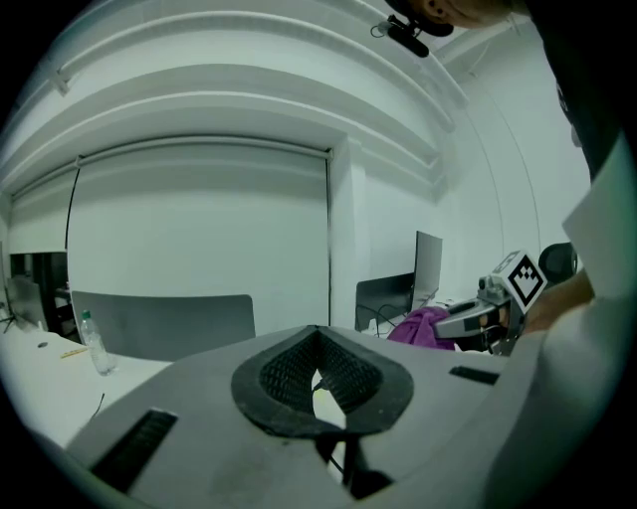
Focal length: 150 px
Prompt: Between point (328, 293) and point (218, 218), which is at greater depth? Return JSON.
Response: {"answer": "point (328, 293)"}

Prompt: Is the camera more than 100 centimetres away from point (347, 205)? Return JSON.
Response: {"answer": false}

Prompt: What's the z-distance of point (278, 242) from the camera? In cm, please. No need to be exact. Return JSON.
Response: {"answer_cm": 77}

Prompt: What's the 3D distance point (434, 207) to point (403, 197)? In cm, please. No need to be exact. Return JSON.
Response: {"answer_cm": 52}

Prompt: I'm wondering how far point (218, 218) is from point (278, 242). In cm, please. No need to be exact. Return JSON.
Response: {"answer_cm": 32}

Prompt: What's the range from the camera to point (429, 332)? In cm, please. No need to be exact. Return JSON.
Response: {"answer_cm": 17}

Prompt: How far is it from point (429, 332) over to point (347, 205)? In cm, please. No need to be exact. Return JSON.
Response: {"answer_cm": 68}

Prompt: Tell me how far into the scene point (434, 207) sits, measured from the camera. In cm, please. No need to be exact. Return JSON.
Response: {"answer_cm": 114}

